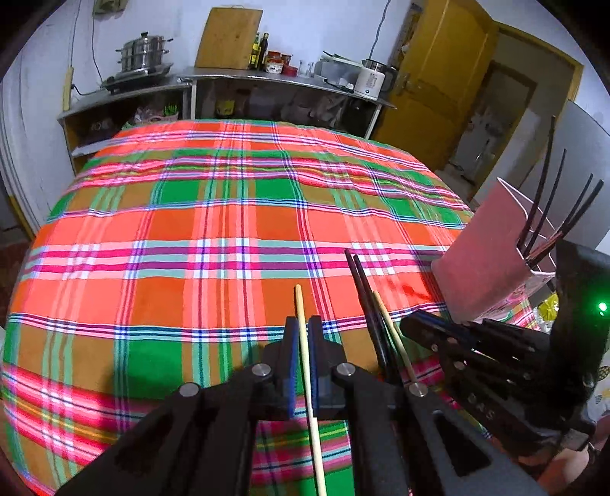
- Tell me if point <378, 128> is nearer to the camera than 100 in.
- Yep
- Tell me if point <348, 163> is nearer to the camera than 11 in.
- Nope
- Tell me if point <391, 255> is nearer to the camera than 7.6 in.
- Nope
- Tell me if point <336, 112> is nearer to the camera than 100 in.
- Yep
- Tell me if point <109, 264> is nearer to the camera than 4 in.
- Nope
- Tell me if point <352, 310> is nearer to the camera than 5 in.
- Nope
